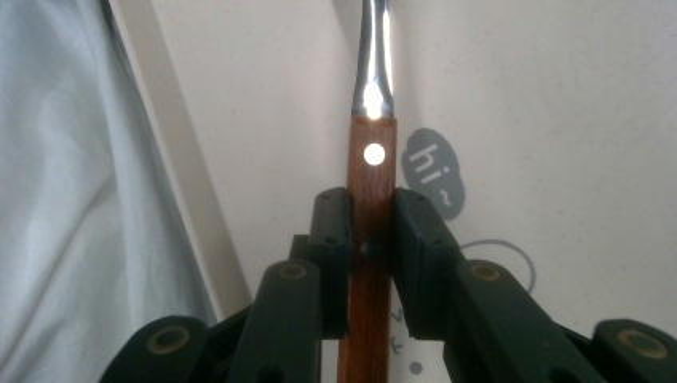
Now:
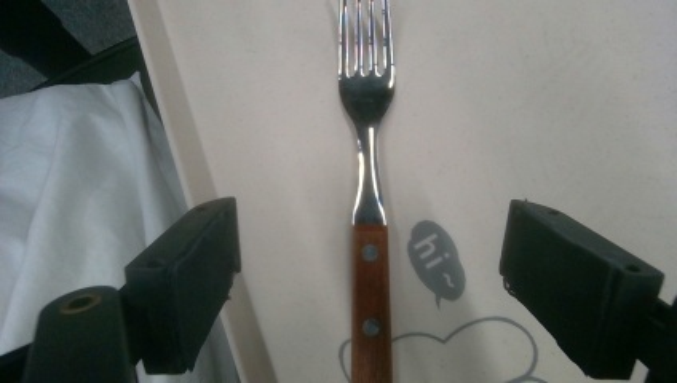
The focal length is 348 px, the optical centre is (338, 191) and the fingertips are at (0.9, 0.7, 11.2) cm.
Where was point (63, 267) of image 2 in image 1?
[16, 175]
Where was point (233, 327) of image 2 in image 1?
[195, 222]
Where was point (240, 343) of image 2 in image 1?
[202, 240]
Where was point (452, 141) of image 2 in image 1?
[466, 32]
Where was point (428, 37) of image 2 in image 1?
out of view
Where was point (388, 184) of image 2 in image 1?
[394, 76]
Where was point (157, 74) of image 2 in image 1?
out of view
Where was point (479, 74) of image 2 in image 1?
out of view
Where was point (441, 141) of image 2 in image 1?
[453, 31]
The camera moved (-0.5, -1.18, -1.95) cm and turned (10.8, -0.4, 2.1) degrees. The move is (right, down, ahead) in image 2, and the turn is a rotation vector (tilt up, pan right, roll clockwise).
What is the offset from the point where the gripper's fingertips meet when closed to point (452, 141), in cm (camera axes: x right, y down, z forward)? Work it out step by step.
In image 1: (466, 32)
Lens distortion: small
Corrected for the turn = (466, 32) rotated by (-10.8, 0.4, -2.1) degrees = (456, 101)
Disparity in y = 101 - 141 = -40 px
Pixels from centre = 101 - 191 = -90 px
Depth = (focal length * move down - pixels from centre * move ahead) / disparity = (348 * (-1.18) - (-90) * (-1.95)) / (-40) = (-410.64 - 175.5) / (-40) = -586.14 / (-40) = 14.7 cm
Right of the camera = (x - centre x) * depth / focal length = (452 - 338) * 14.7 / 348 = 4.8 cm
Down from the camera = (y - centre y) * depth / focal length = (141 - 191) * 14.7 / 348 = -2.1 cm
Offset = (right, down, depth) - fingertips = (4.8, -2.1, 14.7) - (0.9, 0.7, 11.2) = (3.9, -2.8, 3.5) cm
Between the fingers? no
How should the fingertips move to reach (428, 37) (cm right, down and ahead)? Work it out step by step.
In image 1: out of view, so can't triangulate
Depth by eye ≈ 15.0 cm
Right of the camera = (x - centre x) * depth / focal length = (428 - 338) * 15.0 / 348 = 3.9 cm
Down from the camera = (y - centre y) * depth / focal length = (37 - 191) * 15.0 / 348 = -6.6 cm
Offset = (right, down, depth) - fingertips = (3.9, -6.6, 15.0) - (0.9, 0.7, 11.2) = (3.0, -7.3, 3.8) cm
Between the fingers? no
